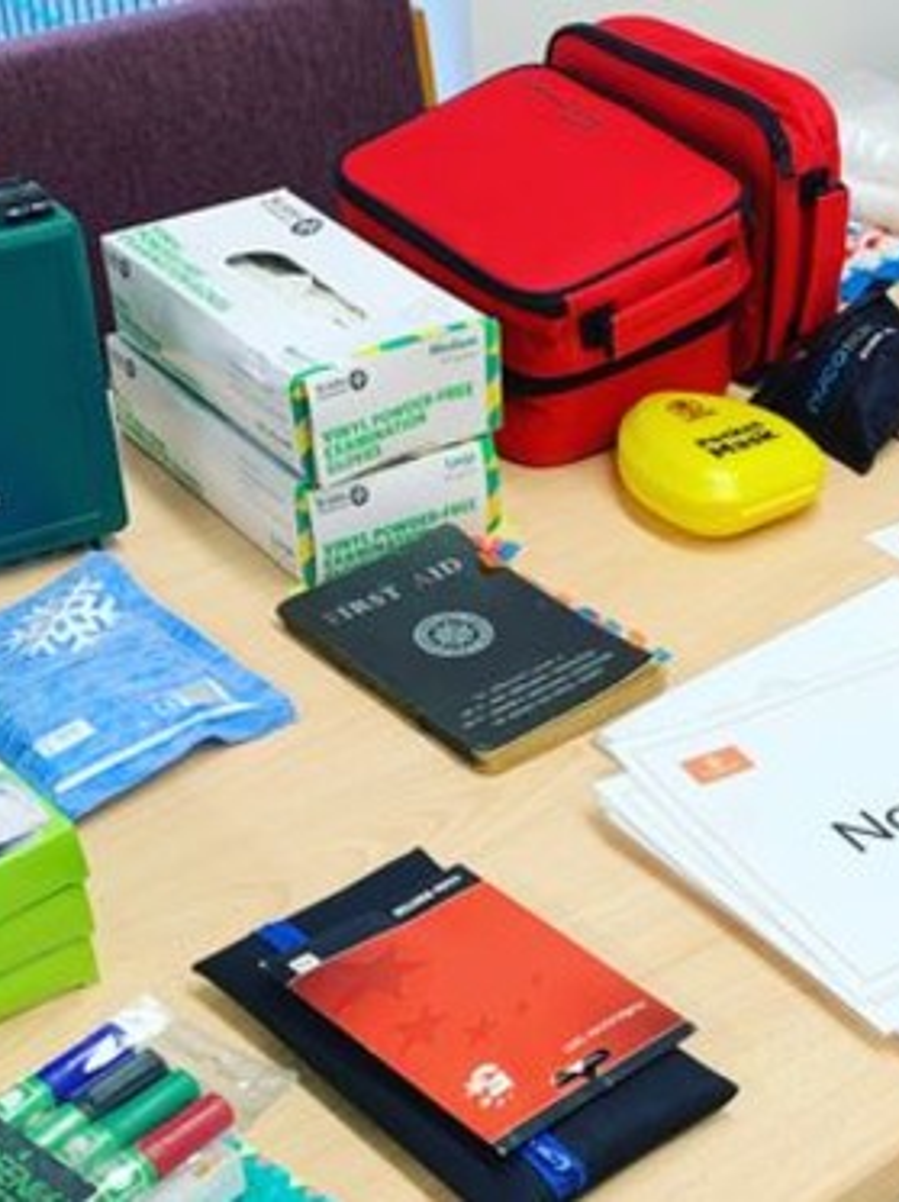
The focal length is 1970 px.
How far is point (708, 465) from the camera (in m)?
1.232
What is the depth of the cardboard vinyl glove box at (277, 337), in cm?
115.1
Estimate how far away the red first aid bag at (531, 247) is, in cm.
128.9
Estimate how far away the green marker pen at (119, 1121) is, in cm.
78.3
